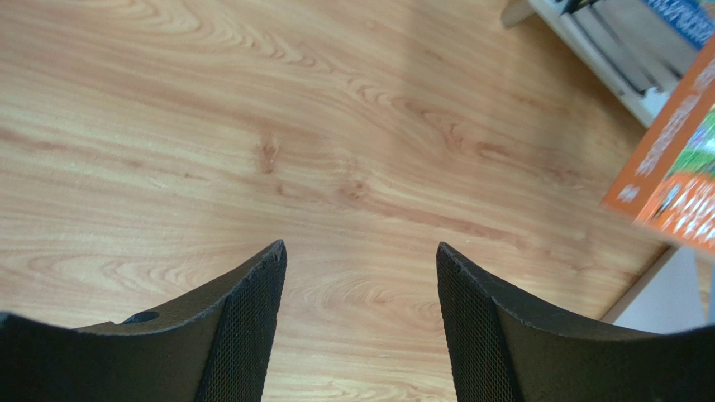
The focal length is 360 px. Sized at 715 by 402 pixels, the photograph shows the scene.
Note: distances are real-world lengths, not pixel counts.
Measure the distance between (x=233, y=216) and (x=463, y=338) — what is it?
0.813 ft

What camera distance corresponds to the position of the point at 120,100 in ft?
0.91

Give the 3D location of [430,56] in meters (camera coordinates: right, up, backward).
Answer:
(0.075, 0.162, -0.397)

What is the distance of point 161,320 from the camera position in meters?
0.07

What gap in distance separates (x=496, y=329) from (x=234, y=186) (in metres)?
0.27

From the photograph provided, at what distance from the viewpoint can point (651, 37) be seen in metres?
0.36

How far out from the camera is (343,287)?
350 millimetres

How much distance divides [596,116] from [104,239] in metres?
0.60

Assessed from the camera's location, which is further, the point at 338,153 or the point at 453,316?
the point at 338,153

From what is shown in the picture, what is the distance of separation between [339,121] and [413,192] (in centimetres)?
10.6

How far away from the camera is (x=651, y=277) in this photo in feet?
1.74

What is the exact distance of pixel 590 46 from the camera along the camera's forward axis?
398mm

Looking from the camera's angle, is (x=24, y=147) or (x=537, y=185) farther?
(x=537, y=185)

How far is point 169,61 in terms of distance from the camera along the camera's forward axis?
0.29 m

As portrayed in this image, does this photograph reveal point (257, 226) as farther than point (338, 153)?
No

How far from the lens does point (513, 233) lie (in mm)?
441

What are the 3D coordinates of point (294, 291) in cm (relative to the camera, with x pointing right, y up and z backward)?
(-6.2, -8.0, -33.0)
